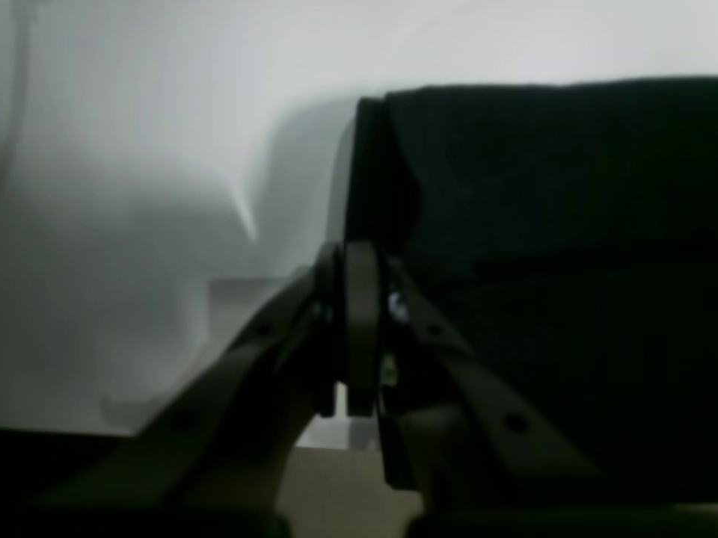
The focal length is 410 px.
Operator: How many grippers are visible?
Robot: One gripper
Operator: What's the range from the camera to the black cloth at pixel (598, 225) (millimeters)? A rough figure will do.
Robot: 165
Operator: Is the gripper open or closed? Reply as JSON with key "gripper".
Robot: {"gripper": "closed"}
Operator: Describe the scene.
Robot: A dark, folded piece of fabric lies on a pale surface, filling much of the right side of the view. A dark robot gripper reaches in from the bottom, with its fingers at the fabric's left edge. The lighting is dim, with soft shadows on the pale surface.
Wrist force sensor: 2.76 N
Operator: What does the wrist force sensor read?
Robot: The wrist force sensor reads 2.76 N.
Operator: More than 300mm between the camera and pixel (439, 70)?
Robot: Nope.
